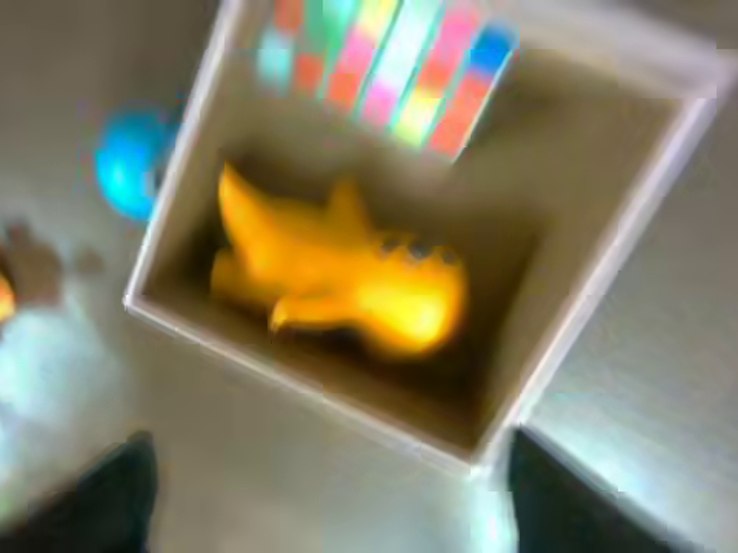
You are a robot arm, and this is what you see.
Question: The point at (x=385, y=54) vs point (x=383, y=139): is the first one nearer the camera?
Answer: Yep

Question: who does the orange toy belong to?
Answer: can't tell from a photo

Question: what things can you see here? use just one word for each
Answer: box, toy, gripper

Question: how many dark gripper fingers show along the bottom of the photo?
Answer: two of them

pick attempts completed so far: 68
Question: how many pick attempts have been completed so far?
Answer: 68 pick attempts have been completed so far.

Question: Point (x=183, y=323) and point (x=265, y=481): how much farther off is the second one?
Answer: About 12.3 cm

